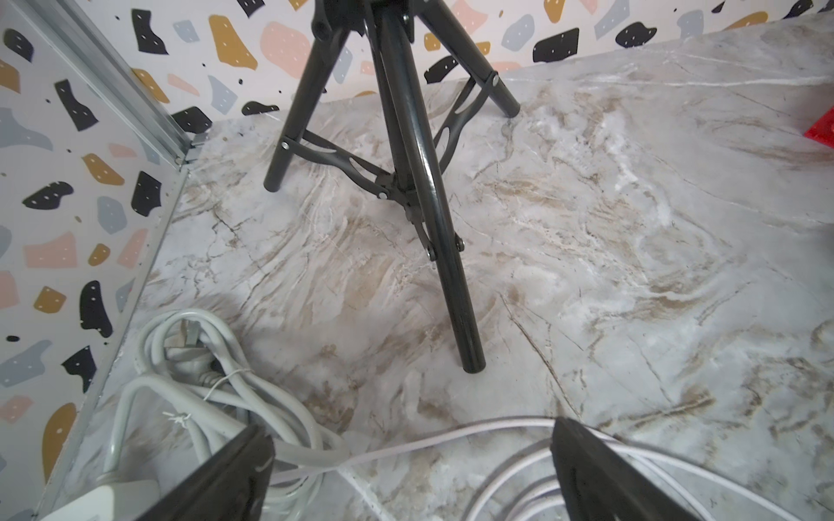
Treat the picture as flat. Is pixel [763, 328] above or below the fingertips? above
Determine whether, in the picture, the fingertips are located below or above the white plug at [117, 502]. above
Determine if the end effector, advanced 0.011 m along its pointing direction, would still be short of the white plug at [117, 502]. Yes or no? yes
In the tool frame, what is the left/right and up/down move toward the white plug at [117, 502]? left by 6.4 in, down by 3.5 in
